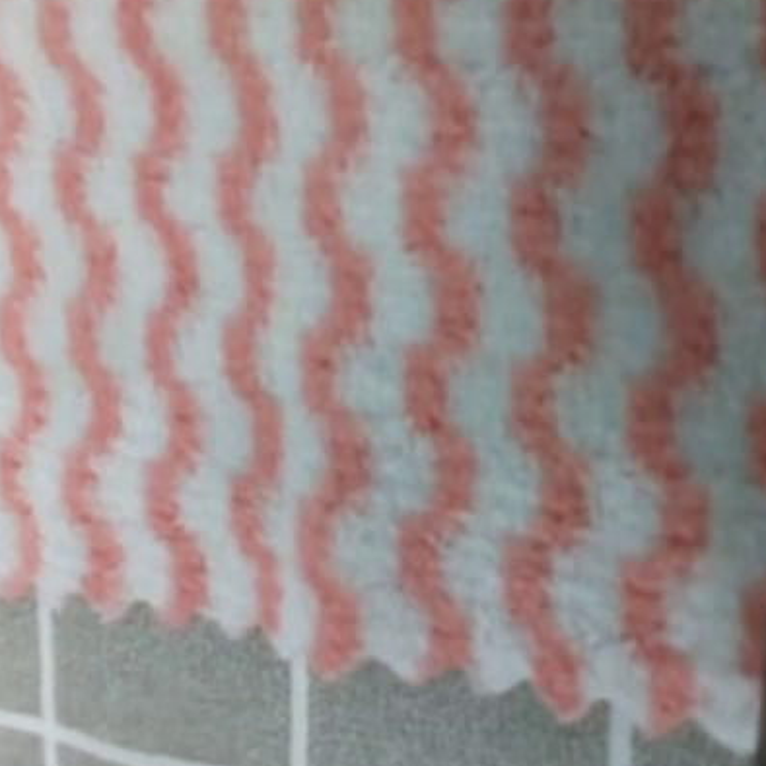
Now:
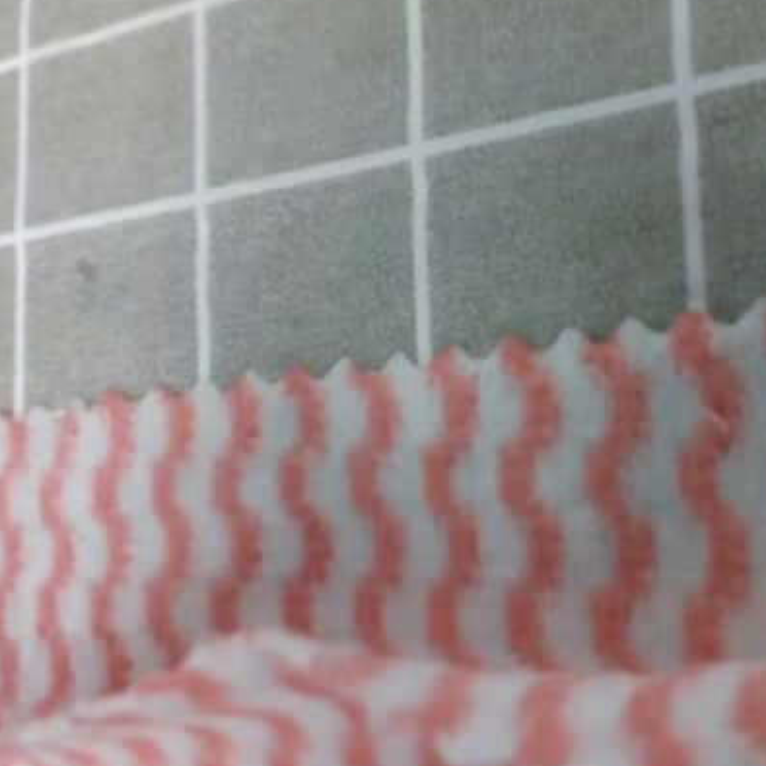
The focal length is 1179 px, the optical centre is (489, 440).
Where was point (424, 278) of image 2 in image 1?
out of view
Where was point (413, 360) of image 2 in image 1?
out of view
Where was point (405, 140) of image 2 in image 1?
out of view
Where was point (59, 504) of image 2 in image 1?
out of view
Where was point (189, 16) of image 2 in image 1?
out of view
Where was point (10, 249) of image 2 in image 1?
out of view
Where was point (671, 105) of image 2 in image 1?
out of view
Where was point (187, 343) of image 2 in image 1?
out of view
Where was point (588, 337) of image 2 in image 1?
out of view
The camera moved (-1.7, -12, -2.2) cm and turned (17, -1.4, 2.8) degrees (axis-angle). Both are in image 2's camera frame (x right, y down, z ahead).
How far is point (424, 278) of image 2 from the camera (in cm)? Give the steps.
In image 1: out of view, so can't triangulate
Estimated depth ≈ 20.1 cm
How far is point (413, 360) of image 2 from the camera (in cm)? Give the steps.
In image 1: out of view, so can't triangulate
Estimated depth ≈ 20.0 cm
